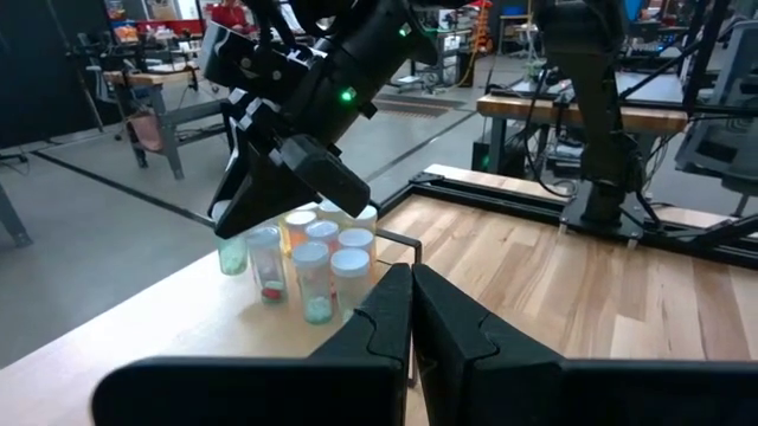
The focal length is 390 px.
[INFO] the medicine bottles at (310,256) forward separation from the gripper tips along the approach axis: 14.6 cm.
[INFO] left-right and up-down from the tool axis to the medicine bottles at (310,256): Left by 6.0 cm / down by 6.3 cm.
